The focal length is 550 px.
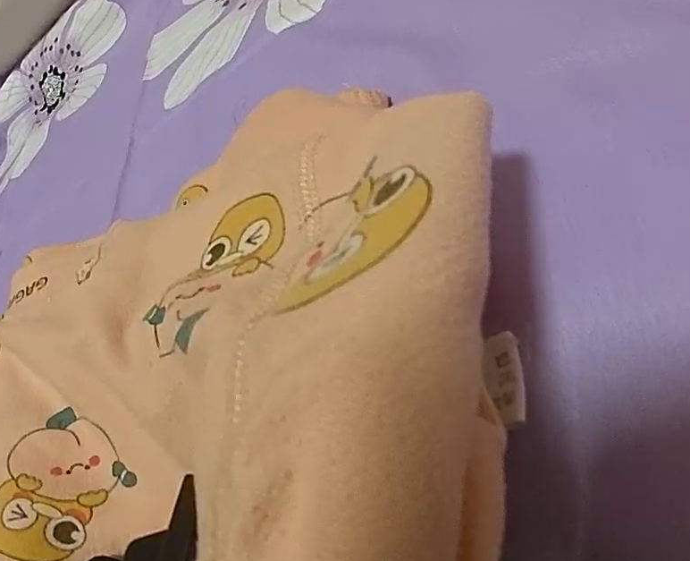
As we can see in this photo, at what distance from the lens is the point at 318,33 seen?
213 mm

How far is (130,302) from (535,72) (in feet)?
0.422

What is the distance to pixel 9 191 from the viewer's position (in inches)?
15.90

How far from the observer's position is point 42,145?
1.347 ft

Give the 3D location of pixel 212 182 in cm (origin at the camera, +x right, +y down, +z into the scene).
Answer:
(-3.9, -3.0, 16.1)

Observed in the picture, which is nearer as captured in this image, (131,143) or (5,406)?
(5,406)

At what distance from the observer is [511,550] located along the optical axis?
3.16 inches

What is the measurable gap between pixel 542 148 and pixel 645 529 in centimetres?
8.4

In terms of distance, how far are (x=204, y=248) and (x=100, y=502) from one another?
0.070m

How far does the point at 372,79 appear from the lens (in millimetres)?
172

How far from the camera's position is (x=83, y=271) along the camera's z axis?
0.163m

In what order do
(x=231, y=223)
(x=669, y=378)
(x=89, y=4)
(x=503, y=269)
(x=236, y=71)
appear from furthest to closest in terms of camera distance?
(x=89, y=4) > (x=236, y=71) > (x=231, y=223) > (x=503, y=269) > (x=669, y=378)

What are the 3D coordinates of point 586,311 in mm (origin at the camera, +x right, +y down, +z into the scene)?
(45, 5, 95)

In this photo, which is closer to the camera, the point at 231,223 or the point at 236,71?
the point at 231,223

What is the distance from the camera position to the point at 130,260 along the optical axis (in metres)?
0.157

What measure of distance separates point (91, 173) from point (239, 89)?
117 mm

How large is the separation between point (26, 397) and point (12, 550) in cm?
4.8

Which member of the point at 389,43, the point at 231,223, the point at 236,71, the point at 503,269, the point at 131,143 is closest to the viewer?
the point at 503,269

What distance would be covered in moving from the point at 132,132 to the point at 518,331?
0.820ft

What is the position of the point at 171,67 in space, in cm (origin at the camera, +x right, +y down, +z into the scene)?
(-10.1, -13.3, 30.5)

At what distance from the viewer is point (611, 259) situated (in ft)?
0.320

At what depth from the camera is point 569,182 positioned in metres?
0.112

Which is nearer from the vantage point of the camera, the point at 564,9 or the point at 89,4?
the point at 564,9
